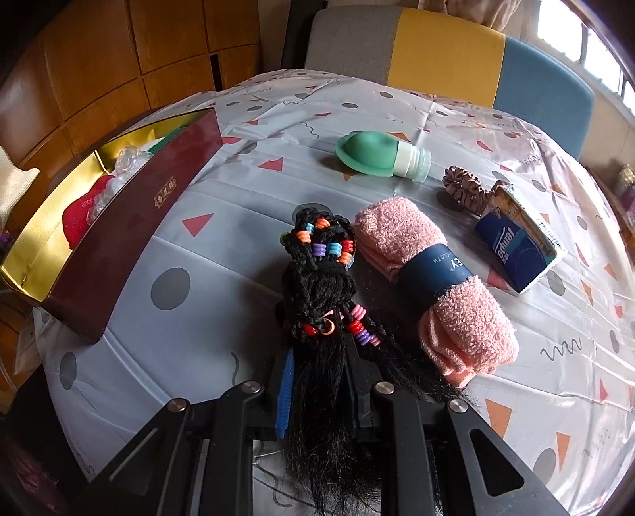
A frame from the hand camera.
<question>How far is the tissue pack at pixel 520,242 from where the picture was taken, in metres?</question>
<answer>0.134</answer>
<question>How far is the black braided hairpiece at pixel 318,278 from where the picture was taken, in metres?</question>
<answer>0.114</answer>
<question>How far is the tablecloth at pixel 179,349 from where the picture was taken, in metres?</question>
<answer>0.120</answer>
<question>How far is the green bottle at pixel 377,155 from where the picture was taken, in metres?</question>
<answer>0.195</answer>
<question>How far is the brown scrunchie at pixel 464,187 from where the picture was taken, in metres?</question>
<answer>0.184</answer>
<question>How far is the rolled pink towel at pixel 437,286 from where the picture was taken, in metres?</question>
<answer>0.113</answer>
